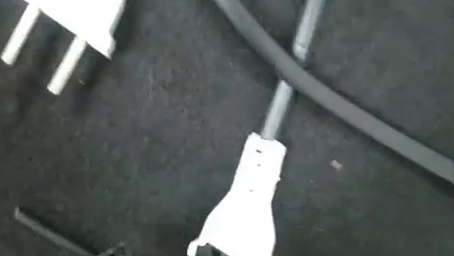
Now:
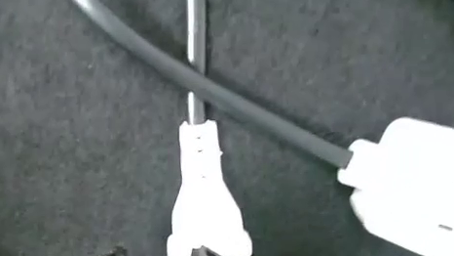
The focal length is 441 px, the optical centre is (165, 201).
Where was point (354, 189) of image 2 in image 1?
out of view
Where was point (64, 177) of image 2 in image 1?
[184, 175]
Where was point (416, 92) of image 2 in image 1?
out of view
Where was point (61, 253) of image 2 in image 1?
[166, 251]
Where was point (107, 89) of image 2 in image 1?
[244, 91]
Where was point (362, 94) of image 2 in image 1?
out of view
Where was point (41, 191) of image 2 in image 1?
[158, 187]
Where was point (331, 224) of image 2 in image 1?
[447, 244]
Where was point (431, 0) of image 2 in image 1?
out of view
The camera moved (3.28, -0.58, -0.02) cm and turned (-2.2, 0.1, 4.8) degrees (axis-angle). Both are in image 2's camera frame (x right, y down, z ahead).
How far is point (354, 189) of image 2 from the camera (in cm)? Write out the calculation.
In image 1: out of view, so can't triangulate
Depth ≈ 12.2 cm
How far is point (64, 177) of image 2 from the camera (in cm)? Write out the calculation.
In image 1: (184, 175)
Lens distortion: small
With the camera's turn undone = (184, 175) rotated by (2.2, -0.1, -4.8) degrees = (180, 157)
Shift in x = 180 - 64 = 116 px
Pixels from centre = 180 - 165 = 15 px
Depth = (focal length × move right - pixels from centre × move ahead) / shift = (441 × 3.28 - 15 × (-0.02)) / 116 = (1446.48 - (-0.3)) / 116 = 1446.78 / 116 = 12.5 cm
